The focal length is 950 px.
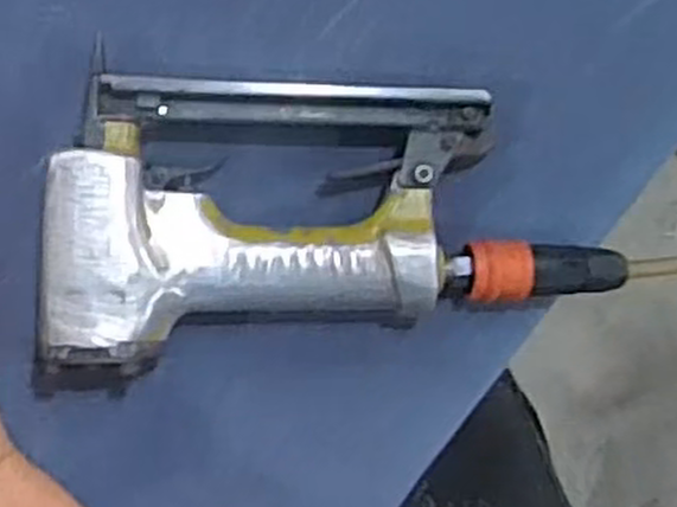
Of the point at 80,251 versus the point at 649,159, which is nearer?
the point at 80,251

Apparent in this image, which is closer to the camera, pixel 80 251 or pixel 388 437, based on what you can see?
pixel 80 251

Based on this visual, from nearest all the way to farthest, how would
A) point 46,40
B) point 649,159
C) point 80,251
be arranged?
point 80,251 → point 46,40 → point 649,159

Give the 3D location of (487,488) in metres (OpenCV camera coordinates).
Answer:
(0.077, 0.121, 0.496)

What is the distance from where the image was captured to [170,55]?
1.410ft

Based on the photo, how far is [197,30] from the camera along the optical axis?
43.5 centimetres

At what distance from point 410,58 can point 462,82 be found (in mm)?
27

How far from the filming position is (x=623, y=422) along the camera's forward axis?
126.5 cm

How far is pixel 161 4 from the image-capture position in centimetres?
43.4

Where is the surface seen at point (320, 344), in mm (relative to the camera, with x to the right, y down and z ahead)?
(-8, 42, 441)

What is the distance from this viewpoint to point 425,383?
17.64 inches

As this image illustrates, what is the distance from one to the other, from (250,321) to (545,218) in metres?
0.15

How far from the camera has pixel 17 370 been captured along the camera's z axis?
1.345 feet

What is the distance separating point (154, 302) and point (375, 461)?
133mm

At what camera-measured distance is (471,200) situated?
445 mm

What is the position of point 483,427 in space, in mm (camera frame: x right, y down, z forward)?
(75, 90, 500)

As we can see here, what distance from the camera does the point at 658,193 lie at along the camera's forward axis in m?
1.26

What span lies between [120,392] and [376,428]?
119 millimetres

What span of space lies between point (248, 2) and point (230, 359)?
16.7 centimetres

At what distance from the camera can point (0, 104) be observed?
41.4 centimetres

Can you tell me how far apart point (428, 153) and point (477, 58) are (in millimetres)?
62

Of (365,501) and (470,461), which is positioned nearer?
(365,501)

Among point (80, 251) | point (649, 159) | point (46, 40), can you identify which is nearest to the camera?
point (80, 251)
